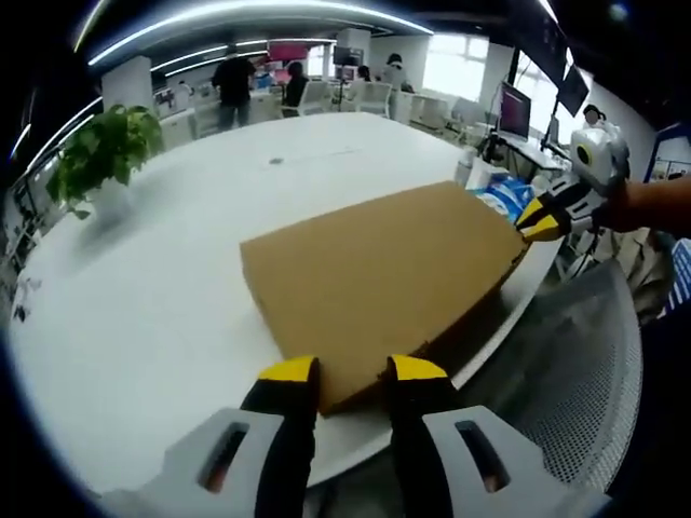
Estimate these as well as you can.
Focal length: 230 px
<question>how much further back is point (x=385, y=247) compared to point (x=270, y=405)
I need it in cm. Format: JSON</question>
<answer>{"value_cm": 12.4}</answer>
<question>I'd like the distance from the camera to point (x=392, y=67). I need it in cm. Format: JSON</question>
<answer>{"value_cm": 250.2}</answer>
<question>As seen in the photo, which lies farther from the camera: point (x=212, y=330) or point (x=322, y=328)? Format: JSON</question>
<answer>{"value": "point (x=212, y=330)"}</answer>
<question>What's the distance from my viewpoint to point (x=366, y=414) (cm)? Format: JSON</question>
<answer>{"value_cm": 17.3}</answer>
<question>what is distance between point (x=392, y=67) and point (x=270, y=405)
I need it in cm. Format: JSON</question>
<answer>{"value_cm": 383.3}</answer>
